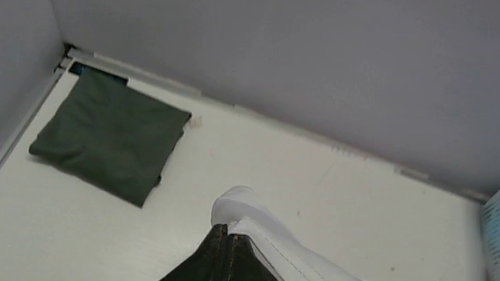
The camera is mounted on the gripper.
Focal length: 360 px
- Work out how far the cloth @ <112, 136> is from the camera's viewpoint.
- 60.8 cm
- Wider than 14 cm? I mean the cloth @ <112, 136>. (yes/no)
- yes
